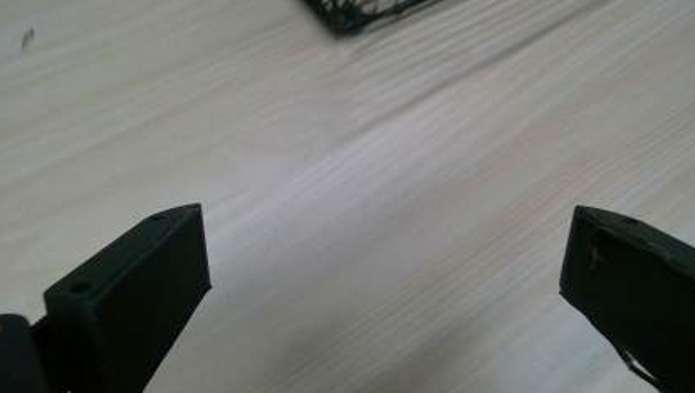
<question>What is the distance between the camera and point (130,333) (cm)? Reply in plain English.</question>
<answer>Seen from the camera, point (130,333) lies at a depth of 6.3 cm.</answer>
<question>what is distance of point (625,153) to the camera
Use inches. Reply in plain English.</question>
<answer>Measured from the camera, point (625,153) is 6.2 in away.</answer>
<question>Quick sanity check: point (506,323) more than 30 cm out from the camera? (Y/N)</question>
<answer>N</answer>
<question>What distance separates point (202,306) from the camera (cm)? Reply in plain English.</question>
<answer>From the viewpoint of this photo, point (202,306) is 13.7 cm away.</answer>
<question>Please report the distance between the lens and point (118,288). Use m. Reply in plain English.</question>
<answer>Looking through the camera, point (118,288) is about 0.060 m away.</answer>
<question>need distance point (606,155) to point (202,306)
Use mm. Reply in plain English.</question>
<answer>Measured in 3D, the distance from point (606,155) to point (202,306) is 179 mm.</answer>
